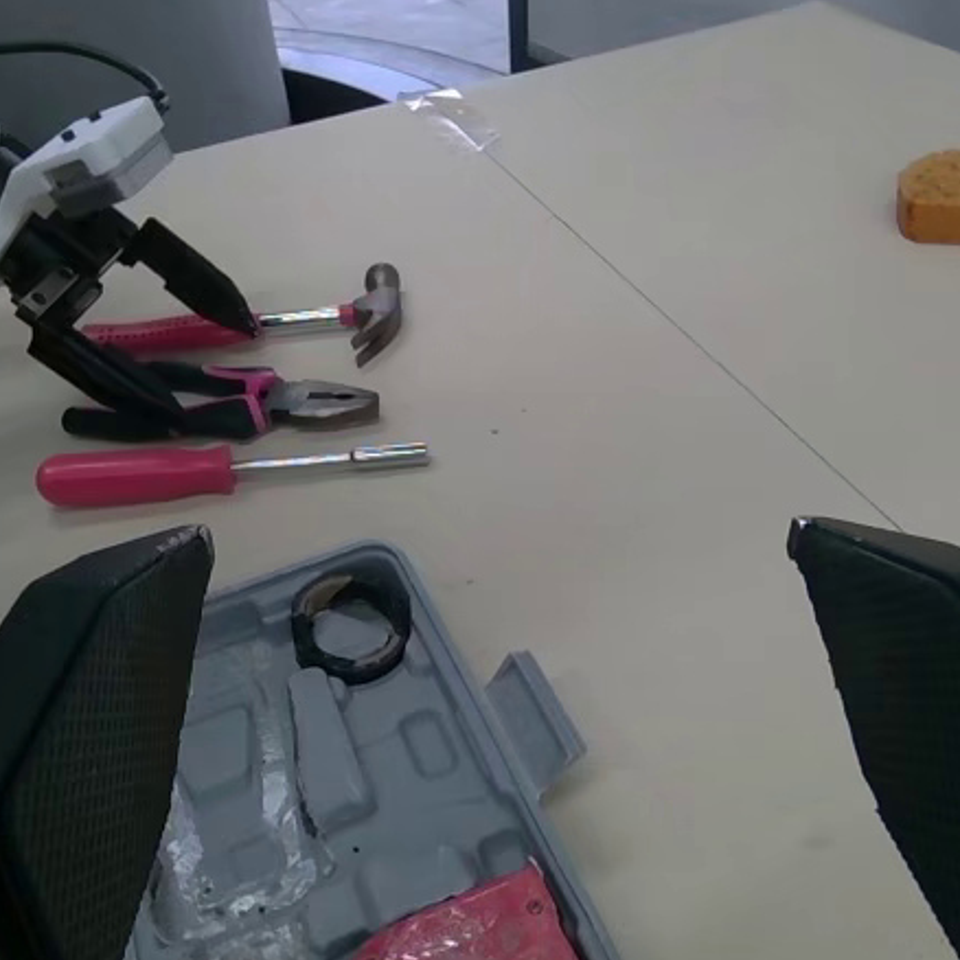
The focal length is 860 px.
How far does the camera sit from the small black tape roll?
32.7 centimetres
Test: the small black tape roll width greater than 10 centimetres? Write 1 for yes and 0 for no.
0
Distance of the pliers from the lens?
41.3 centimetres
